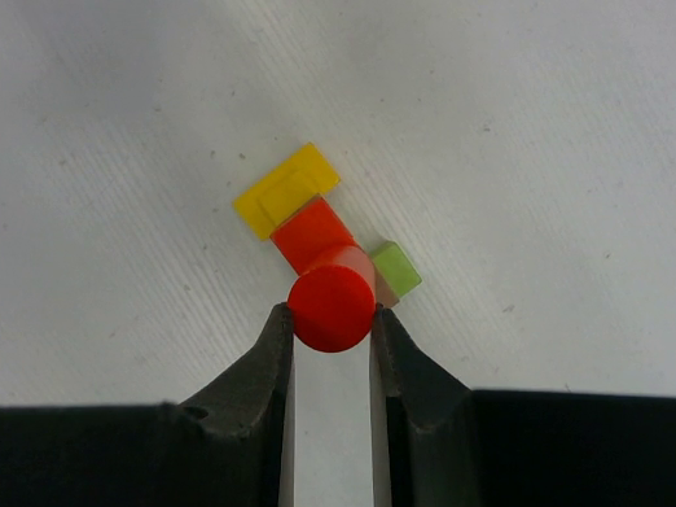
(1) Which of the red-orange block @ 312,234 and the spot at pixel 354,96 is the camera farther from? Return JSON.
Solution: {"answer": "spot at pixel 354,96"}
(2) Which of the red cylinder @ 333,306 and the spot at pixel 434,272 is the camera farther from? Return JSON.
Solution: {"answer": "spot at pixel 434,272"}
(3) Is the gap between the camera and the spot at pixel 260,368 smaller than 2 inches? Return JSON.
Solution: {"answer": false}
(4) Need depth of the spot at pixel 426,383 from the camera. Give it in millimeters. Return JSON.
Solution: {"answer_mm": 87}
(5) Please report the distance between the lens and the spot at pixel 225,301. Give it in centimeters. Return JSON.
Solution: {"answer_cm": 27.0}
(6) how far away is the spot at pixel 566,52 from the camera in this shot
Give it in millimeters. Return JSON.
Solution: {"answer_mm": 268}
